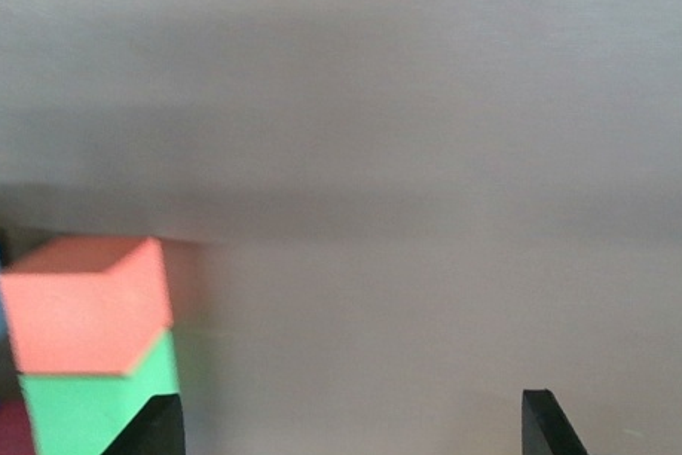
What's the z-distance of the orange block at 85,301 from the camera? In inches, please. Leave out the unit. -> 12.0
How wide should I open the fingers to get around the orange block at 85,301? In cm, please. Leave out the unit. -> 9.0
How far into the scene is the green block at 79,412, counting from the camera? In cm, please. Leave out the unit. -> 32.6
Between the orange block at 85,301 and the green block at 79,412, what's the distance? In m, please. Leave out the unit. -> 0.073
